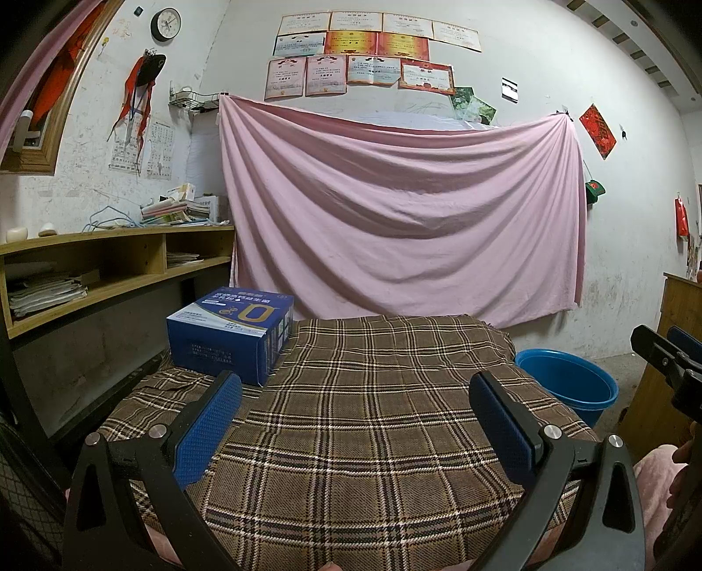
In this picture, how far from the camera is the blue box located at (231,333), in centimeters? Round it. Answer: About 30 centimeters.
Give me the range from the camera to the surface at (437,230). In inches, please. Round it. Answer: The surface at (437,230) sits about 44 inches away.
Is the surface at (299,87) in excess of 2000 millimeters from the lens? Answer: No
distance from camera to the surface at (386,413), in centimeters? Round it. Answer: Roughly 27 centimeters.
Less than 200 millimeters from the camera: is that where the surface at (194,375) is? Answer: No
